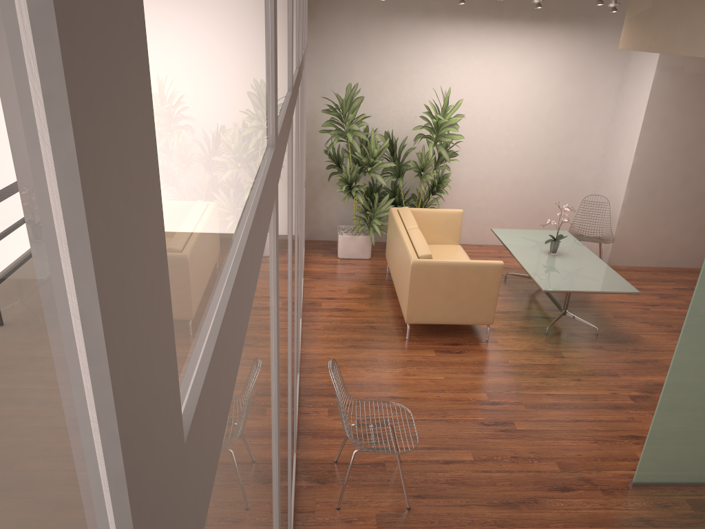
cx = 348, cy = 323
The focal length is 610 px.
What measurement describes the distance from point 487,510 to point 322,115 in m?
5.48

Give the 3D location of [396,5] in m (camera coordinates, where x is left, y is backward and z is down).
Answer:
(-0.57, -7.11, -3.72)

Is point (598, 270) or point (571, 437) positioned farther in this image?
point (598, 270)

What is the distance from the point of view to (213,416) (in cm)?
46

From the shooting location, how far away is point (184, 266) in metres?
0.38

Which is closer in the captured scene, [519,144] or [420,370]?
[420,370]

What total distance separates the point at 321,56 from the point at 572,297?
412 cm

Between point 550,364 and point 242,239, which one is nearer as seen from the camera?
point 242,239

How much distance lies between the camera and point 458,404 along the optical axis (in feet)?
16.0

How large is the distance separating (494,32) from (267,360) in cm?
734

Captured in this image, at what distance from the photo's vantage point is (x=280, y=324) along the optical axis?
1.68 metres

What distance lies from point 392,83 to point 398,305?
2.92 meters

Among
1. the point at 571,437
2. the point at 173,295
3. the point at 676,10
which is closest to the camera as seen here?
the point at 173,295

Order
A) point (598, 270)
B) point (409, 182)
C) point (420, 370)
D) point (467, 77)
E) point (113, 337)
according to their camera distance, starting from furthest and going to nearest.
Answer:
point (409, 182), point (467, 77), point (598, 270), point (420, 370), point (113, 337)

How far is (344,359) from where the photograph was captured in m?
5.45

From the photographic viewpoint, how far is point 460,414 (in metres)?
4.76

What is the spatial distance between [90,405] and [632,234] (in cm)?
850

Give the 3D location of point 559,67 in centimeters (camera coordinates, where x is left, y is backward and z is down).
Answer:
(-261, -750, -316)

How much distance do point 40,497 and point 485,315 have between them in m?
5.77

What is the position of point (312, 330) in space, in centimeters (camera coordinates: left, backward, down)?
(34, -592, 7)

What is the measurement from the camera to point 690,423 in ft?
12.7

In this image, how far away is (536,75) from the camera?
296 inches

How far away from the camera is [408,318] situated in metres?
5.75
